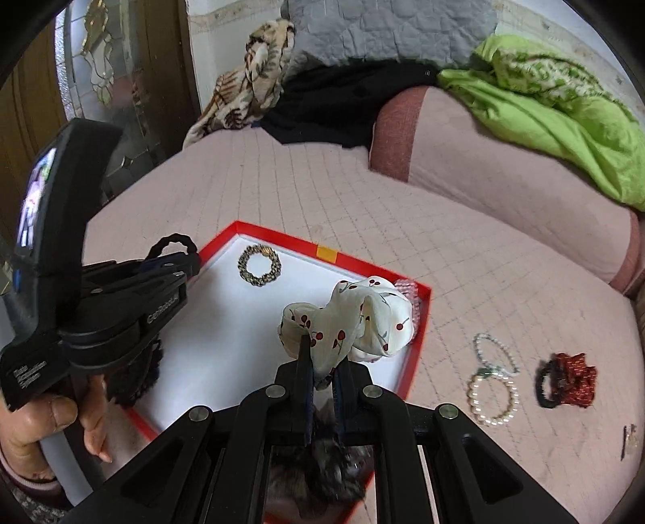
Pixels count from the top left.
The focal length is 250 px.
The segment joining point [527, 257] and the white cherry-print scrunchie at [355, 319] has a length of 415 mm.
Point [511, 373] lies at a distance from the pink quilt at [464, 282] of about 135 mm.
Of the two, the white cherry-print scrunchie at [355, 319] and point [179, 455], the farther is the white cherry-print scrunchie at [355, 319].
In this image, the depth of point [366, 479] is roughly 128 mm.
The pink quilt at [464, 282] appears at a camera distance of 285 mm.
Point [511, 373] sits 202 mm from the camera.
